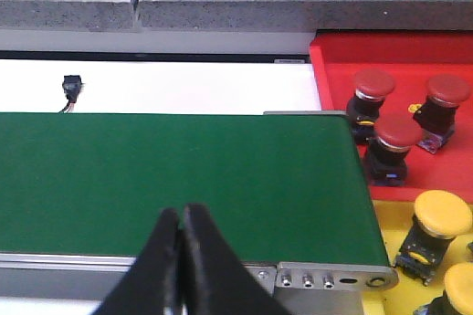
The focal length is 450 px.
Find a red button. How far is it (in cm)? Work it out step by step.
Position in the image: (374, 83)
Endpoints: (354, 83), (394, 83)
Size in the image = 394 − 354 = 40 px
True size ≈ 3.6 cm
Distance from the camera = focal length × true size / size in the image = 450 × 3.6 / 40 = 40.5 cm
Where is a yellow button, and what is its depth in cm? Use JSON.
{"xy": [443, 214], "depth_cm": 32.4}
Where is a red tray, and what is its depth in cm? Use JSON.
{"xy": [411, 56], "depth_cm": 56.1}
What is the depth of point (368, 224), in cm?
33.1
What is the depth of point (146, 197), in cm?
35.8
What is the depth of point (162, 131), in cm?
40.9
